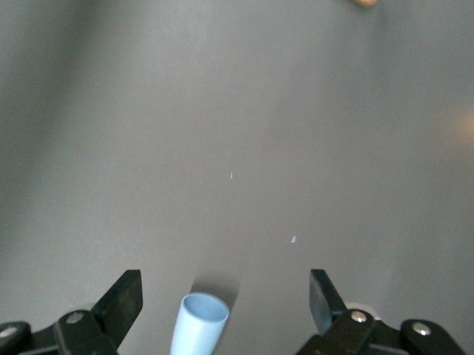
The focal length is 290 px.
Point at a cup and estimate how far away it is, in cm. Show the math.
Pixel: (203, 314)
Endpoints: (176, 320), (220, 332)
Span in the image = √((220 - 176)² + (332 - 320)²) = 46 px
True span ≈ 7.6 cm
Depth = focal length · true span / span in the image = 290 · 7.6 / 46 = 47.9 cm
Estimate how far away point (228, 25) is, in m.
0.49
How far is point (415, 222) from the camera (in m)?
0.54
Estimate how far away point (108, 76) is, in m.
0.47
